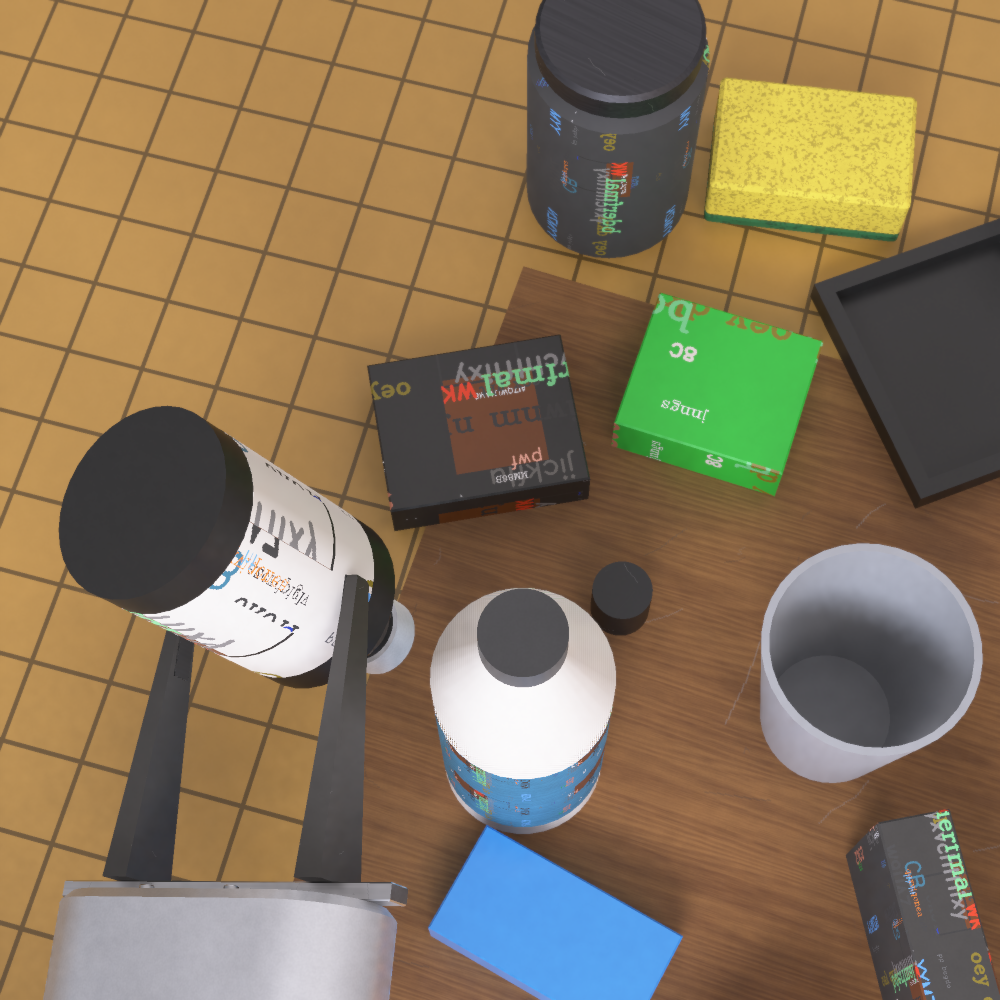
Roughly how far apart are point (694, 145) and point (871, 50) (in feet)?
0.476

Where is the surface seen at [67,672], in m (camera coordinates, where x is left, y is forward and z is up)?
(0.183, 0.776, -0.073)

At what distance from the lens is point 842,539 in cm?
79.3

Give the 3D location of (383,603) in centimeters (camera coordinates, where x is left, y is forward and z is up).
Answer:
(4.1, 65.4, -3.7)

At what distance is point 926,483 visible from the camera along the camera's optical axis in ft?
2.587

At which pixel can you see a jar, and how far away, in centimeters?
[613,120], 73.6 centimeters

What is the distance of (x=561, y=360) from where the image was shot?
31.36 inches

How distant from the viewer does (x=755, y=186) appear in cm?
81.7

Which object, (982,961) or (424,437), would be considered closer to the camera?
(982,961)

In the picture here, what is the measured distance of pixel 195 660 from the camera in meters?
0.777

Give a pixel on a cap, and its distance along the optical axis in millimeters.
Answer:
(621,598), 759 millimeters

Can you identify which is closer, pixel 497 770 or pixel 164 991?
pixel 164 991

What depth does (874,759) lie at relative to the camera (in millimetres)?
666

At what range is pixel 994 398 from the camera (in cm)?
81.2

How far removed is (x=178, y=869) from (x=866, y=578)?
0.983ft

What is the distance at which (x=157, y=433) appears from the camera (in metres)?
0.598

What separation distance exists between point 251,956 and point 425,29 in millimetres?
491

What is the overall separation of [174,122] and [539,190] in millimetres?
186

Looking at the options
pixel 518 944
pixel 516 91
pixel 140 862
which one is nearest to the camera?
pixel 140 862
